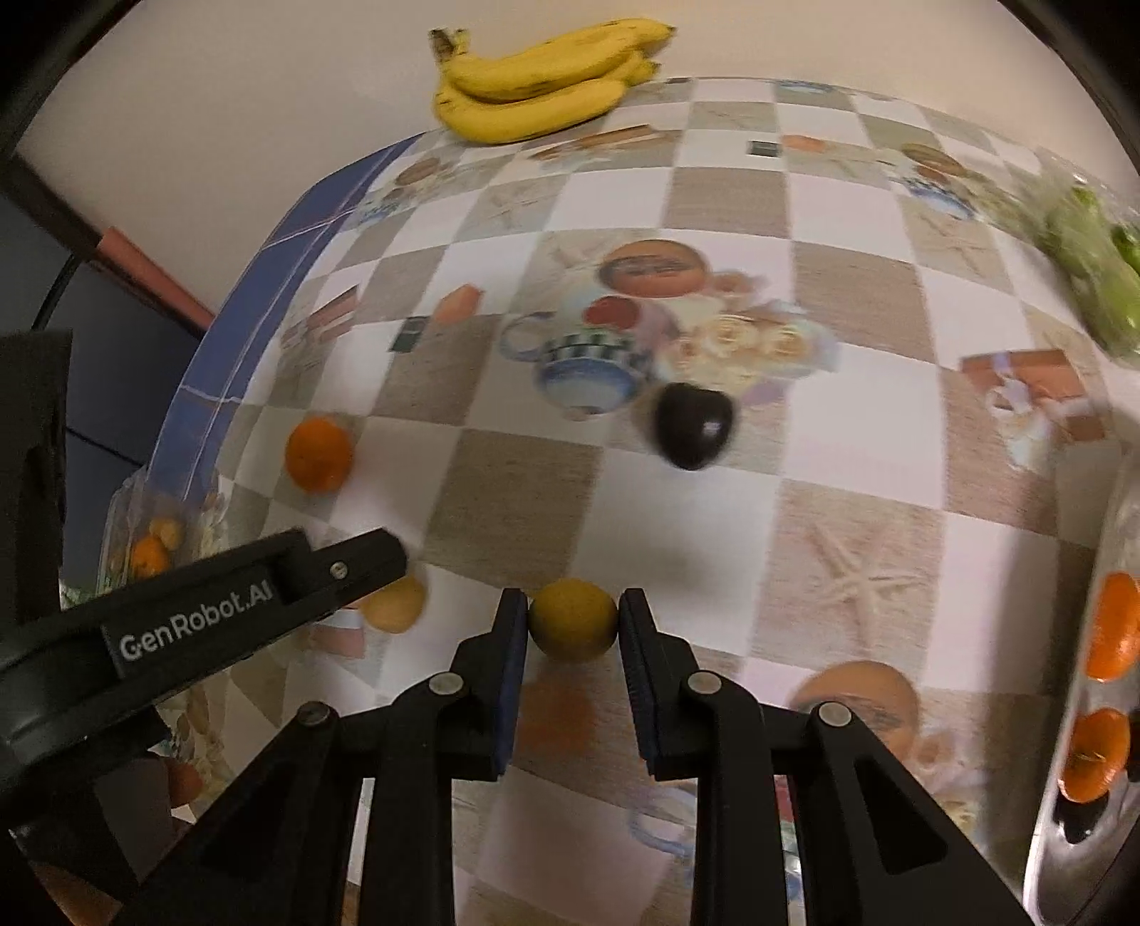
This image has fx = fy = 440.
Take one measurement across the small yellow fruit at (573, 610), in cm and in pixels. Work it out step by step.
Real size ~ 2.4 cm
Edge pixels: (570, 661), (575, 578)
Apparent size = sqrt((575 - 570)**2 + (661 - 578)**2) = 83 px
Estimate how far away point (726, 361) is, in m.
0.156
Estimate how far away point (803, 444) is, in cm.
13.8
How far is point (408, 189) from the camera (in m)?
0.303
